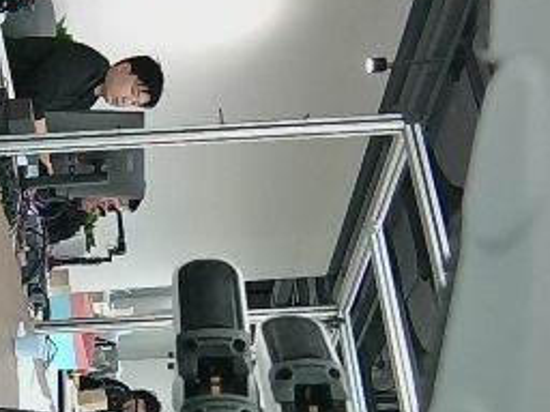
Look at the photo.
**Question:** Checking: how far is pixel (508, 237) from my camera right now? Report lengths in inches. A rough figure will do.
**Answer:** 3

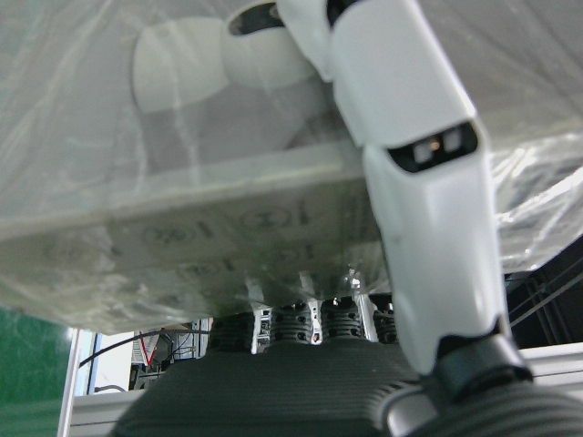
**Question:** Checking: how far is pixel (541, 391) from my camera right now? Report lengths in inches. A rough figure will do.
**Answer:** 3

